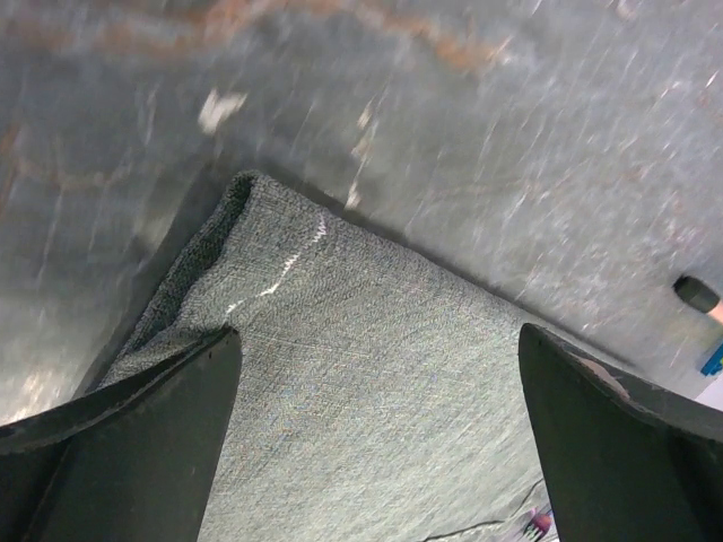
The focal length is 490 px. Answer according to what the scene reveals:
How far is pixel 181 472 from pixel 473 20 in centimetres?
13.1

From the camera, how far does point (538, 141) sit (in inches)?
6.73

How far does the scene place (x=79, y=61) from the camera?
0.091 metres

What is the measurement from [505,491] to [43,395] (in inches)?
16.53

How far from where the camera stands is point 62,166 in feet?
0.329

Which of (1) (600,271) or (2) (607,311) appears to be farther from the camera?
(2) (607,311)

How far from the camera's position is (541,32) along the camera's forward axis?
5.58 inches

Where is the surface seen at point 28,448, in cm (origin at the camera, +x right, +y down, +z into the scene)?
(-4.3, 2.3, 6.4)

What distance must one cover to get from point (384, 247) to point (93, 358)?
0.292 ft

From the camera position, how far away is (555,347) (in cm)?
11.5

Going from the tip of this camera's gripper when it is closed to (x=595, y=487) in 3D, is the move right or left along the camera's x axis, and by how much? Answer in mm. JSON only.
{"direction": "right", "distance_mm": 41}

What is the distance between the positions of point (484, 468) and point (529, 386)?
0.877 feet

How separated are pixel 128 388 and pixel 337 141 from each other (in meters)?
0.077

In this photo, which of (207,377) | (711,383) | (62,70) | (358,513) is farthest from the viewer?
(711,383)

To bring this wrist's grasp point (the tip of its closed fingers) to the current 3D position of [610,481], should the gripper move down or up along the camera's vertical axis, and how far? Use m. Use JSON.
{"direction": "down", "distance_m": 0.019}

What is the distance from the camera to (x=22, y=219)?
102 millimetres

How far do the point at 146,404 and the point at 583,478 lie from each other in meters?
0.087

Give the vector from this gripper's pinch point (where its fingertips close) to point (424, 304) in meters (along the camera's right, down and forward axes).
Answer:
(0.020, -0.006, 0.042)

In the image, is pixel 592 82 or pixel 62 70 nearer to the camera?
pixel 62 70

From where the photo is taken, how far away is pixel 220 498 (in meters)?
0.204

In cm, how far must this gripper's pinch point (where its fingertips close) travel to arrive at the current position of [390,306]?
3.3

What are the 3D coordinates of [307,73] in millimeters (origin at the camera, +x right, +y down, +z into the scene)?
(-12, -46, 114)

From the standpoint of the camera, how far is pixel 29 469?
62 mm

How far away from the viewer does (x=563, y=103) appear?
0.166 metres

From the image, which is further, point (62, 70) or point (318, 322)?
point (318, 322)

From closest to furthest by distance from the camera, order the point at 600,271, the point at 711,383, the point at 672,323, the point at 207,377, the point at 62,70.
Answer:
the point at 62,70
the point at 207,377
the point at 600,271
the point at 672,323
the point at 711,383

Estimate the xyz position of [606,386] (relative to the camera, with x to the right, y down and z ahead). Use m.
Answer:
(0.047, 0.022, 0.091)
